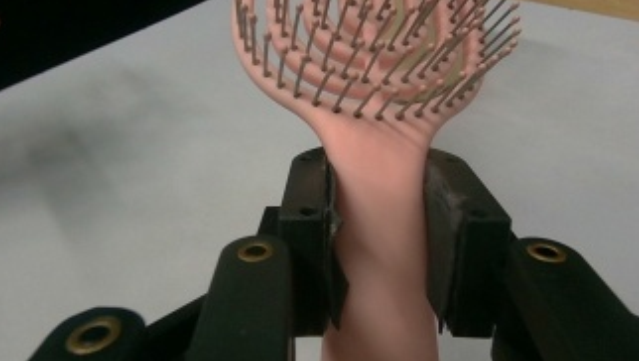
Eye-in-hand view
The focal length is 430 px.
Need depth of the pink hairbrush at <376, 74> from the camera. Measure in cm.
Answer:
8.0 cm
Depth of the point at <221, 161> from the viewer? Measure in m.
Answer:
0.308 m
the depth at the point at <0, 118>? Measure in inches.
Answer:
16.9 in
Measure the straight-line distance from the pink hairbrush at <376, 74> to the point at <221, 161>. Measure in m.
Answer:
0.241 m
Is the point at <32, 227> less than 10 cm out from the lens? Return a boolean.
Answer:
False
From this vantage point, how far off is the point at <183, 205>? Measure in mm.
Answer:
283 mm
